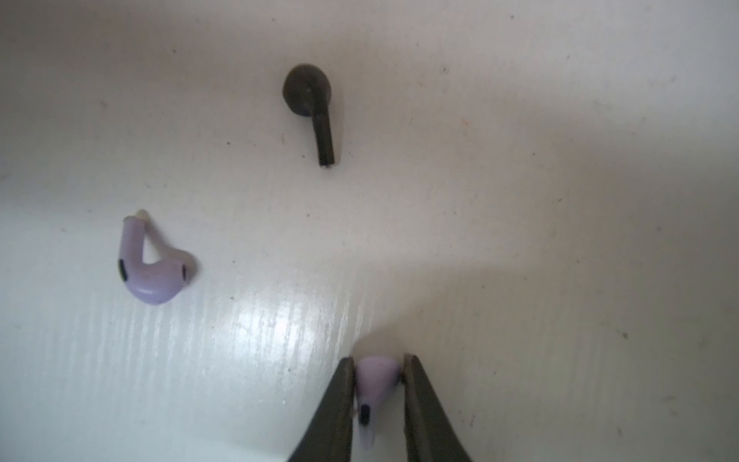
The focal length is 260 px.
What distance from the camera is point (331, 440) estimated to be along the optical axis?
60mm

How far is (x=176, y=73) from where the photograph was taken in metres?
0.10

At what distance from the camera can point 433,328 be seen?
0.318 feet

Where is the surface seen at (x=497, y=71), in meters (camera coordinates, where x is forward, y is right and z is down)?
(0.094, 0.043, -0.052)

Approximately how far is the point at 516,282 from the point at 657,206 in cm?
5.6

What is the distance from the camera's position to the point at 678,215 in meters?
0.09

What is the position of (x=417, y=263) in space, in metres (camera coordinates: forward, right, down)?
(0.096, 0.015, 0.014)

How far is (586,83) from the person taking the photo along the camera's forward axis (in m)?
0.09

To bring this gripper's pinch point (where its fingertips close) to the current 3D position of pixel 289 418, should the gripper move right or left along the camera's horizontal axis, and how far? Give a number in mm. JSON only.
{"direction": "left", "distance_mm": 33}

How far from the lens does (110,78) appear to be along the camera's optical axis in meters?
0.10

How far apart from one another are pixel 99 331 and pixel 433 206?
135 mm

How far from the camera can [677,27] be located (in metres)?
0.09

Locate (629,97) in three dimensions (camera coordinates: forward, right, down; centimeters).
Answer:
(9.3, 9.0, -4.2)

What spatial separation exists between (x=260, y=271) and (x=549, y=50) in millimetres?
130

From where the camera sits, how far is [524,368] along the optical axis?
0.10 metres

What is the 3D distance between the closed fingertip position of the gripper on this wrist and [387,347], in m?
0.009

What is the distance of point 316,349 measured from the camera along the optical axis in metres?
0.10

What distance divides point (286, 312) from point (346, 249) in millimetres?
32

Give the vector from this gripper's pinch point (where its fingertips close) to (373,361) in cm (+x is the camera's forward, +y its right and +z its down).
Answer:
(-0.1, -0.1, -0.4)

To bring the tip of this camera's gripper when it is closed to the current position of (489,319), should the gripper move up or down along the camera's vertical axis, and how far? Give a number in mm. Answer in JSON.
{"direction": "up", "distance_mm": 17}

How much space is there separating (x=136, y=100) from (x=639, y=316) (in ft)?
0.66

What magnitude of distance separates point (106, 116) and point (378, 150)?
0.10 m
